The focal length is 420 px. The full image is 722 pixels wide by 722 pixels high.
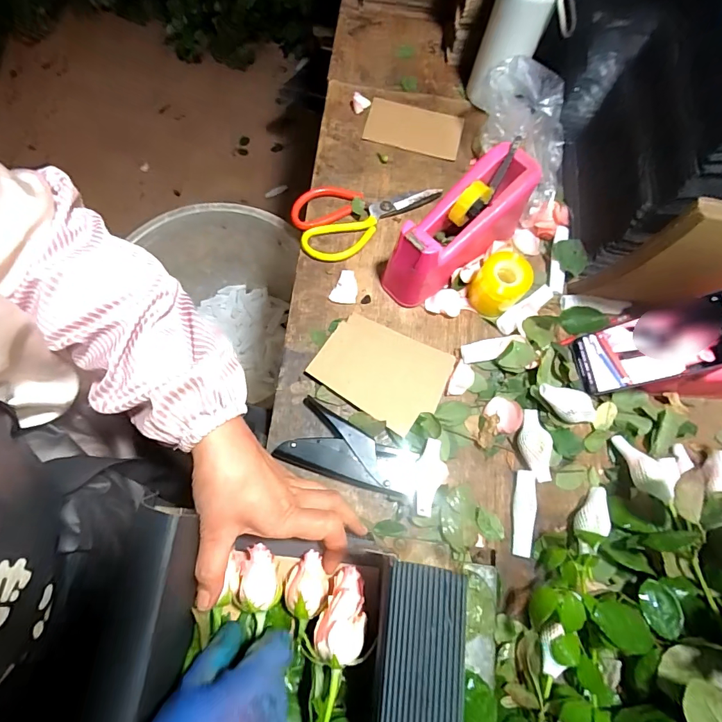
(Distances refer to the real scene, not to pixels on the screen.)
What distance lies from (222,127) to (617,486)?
1699 millimetres

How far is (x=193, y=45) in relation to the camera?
1611 mm

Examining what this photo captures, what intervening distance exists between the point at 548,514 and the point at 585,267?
1.028 ft

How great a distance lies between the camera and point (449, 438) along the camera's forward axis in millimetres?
492

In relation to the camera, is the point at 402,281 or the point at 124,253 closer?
the point at 124,253

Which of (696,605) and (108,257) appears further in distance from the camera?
(696,605)

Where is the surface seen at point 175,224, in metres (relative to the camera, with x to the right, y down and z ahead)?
(-0.473, -0.349, 1.078)

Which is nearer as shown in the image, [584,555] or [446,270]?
[584,555]

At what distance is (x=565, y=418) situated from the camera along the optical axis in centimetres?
48.8

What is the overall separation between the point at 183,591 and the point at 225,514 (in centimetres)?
6.4

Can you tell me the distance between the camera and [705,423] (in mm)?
524

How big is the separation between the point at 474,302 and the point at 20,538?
0.484 meters

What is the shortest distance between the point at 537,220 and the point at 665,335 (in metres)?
0.211

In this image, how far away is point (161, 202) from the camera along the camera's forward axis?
1.543 metres

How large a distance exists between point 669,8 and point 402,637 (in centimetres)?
65.5

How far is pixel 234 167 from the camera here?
1599 mm

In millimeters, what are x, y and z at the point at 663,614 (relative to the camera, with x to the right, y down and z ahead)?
(290, 243, 404)

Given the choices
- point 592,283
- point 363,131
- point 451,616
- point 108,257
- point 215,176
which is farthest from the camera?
point 215,176

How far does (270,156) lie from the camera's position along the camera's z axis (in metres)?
1.569

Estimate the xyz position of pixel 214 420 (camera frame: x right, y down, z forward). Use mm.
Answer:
(-110, 45, 318)

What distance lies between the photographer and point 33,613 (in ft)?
0.808

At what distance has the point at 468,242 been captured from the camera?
49.7 cm

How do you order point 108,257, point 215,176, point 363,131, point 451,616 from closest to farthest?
point 451,616 < point 108,257 < point 363,131 < point 215,176
